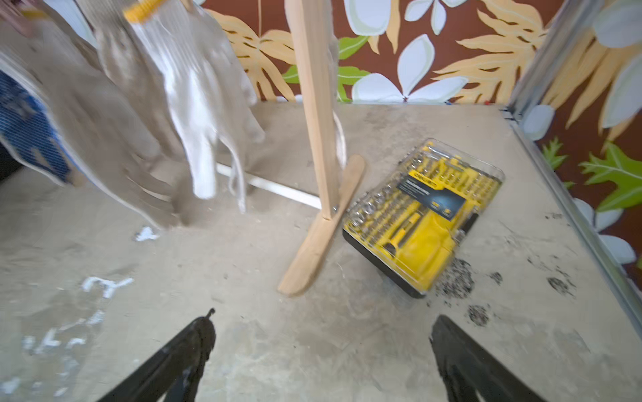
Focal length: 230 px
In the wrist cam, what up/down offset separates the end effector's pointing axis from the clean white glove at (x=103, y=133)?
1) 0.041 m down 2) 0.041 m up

2)

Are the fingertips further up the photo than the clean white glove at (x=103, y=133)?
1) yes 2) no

2)

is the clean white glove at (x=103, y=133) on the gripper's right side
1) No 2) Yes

1)

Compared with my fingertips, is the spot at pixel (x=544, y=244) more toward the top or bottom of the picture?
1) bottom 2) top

2)

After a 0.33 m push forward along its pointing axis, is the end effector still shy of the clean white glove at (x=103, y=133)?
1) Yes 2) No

2)

